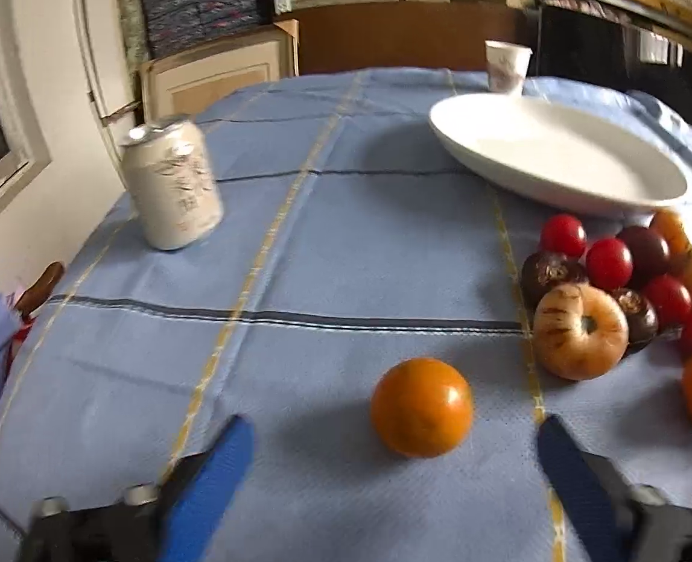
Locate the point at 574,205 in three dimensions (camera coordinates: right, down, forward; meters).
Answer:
(0.153, -0.056, 0.216)

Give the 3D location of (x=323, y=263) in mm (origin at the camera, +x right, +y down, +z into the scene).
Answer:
(-14, -11, 231)

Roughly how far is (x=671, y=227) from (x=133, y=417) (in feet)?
1.142

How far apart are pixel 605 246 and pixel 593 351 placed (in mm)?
76

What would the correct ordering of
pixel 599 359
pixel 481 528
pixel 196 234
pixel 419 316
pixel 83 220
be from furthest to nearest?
1. pixel 83 220
2. pixel 196 234
3. pixel 419 316
4. pixel 599 359
5. pixel 481 528

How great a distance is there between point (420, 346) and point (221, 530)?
12.5cm

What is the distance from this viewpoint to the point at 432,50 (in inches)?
45.05

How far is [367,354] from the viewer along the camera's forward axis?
6.94 inches

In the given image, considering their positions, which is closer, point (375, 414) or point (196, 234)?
point (375, 414)

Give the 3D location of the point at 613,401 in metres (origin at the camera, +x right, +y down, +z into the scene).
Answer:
(0.125, 0.055, 0.134)

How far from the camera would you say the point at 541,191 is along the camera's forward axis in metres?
0.221

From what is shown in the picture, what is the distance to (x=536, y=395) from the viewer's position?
0.478 ft

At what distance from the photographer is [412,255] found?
22.7cm

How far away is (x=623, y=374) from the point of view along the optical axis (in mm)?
144

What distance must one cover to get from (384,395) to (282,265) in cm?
13.0

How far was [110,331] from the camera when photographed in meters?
0.206

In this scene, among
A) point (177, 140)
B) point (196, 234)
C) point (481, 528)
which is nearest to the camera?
point (481, 528)

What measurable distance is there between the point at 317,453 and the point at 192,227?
0.188m

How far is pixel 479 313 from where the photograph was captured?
7.35 inches

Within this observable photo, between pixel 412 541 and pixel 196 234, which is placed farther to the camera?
pixel 196 234

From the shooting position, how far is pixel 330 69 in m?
1.226

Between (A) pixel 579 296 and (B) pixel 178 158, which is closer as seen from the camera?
(A) pixel 579 296

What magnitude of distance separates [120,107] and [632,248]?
165.5cm
